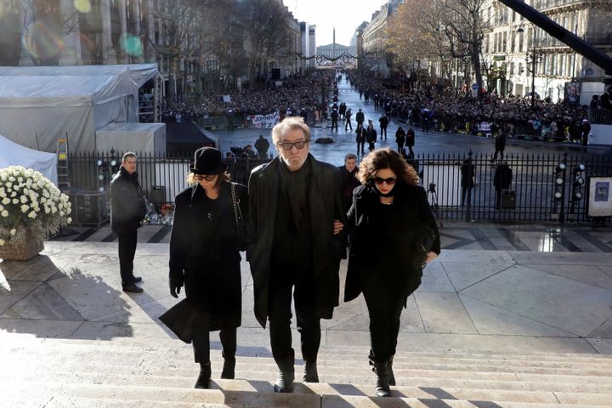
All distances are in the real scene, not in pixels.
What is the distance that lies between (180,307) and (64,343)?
1.86 metres

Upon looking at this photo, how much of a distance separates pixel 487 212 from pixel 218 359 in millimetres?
10211

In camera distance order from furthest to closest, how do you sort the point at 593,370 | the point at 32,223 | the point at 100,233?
the point at 100,233 → the point at 32,223 → the point at 593,370

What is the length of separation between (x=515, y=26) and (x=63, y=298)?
61.0 m

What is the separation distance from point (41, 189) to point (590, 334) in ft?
23.9

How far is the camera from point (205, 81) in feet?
231

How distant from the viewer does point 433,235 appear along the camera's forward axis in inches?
175

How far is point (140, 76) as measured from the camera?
20672 mm

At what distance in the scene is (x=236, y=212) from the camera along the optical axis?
176 inches

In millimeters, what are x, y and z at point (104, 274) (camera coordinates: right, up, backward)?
(-2666, -941, -8648)

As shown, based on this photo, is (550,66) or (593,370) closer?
(593,370)

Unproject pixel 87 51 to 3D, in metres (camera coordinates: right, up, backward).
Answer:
(-14.99, 10.49, -44.84)

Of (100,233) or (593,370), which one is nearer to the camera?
(593,370)

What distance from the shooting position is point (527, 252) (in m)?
9.82

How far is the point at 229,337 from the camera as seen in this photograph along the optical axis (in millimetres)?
4672

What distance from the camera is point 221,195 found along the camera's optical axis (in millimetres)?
4496

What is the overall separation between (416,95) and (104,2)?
2432cm

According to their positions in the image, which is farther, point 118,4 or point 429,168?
point 118,4

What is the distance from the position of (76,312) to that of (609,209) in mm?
10389

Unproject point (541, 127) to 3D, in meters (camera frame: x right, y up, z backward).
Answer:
(11.48, 3.76, -31.86)

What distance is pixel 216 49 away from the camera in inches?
2451

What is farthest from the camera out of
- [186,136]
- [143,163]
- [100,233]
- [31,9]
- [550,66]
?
[550,66]

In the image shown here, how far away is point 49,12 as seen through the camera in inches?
1506
